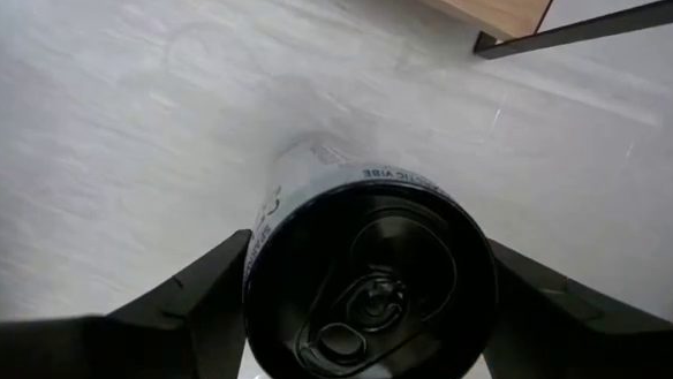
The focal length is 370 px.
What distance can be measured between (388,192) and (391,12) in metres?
0.179

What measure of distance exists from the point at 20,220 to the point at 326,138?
0.654 ft

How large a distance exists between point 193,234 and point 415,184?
0.645ft

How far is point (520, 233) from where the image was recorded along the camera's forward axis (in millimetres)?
264

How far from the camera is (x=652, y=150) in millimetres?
260

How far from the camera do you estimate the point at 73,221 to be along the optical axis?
230mm

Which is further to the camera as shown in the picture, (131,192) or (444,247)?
(131,192)

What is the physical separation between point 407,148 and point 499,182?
2.72 inches

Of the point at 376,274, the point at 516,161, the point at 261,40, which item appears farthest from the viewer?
the point at 516,161

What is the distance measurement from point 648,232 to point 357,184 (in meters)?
0.297

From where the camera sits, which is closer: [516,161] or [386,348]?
[386,348]

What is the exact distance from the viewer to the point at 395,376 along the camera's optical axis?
0.085 m

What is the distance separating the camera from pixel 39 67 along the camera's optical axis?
8.16 inches

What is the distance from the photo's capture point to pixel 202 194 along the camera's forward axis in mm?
235

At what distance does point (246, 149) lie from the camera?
231mm

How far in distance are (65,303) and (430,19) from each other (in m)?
0.298

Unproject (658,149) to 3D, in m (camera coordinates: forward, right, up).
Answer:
(0.260, 0.221, 0.028)

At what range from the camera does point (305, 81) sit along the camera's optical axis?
8.89 inches

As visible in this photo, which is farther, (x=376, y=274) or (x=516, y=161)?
(x=516, y=161)

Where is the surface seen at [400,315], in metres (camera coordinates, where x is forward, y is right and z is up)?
(0.083, 0.014, -0.028)

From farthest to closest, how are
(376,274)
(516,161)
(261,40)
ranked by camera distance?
(516,161), (261,40), (376,274)

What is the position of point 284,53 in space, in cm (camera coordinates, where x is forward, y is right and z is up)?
(22.1, -3.1, 8.1)

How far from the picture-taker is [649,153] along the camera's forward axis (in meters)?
0.260
